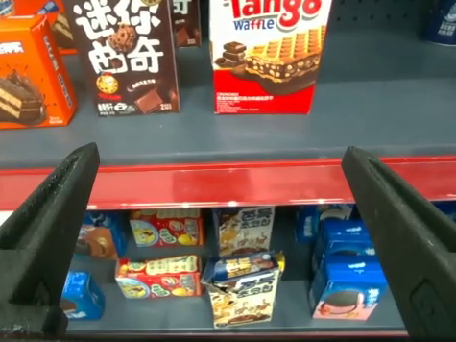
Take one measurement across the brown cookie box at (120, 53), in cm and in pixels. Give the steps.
Actual span: about 8.6 cm
Edges: (80, 57), (174, 49)
Span in the image = sqrt((174 - 80)^2 + (57 - 49)^2) = 94 px
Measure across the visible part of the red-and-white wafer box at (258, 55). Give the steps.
Actual span: about 9.6 cm
Edges: (210, 55), (321, 55)
Span in the image = 321 - 210 = 111 px
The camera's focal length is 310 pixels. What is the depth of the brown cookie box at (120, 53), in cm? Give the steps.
Distance from the camera = focal length * actual span / span in the image = 310 * 8.6 / 94 = 28.4 cm
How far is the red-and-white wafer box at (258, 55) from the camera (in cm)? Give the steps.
Distance from the camera = focal length * actual span / span in the image = 310 * 9.6 / 111 = 26.8 cm
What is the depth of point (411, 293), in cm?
8.3
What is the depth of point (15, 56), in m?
0.27
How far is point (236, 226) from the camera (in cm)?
56.6
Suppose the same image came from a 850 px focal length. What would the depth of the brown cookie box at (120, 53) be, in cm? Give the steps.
Distance from the camera = focal length * actual span / span in the image = 850 * 8.6 / 94 = 77.8 cm
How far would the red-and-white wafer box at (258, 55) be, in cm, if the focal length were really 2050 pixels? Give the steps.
Distance from the camera = focal length * actual span / span in the image = 2050 * 9.6 / 111 = 177.3 cm
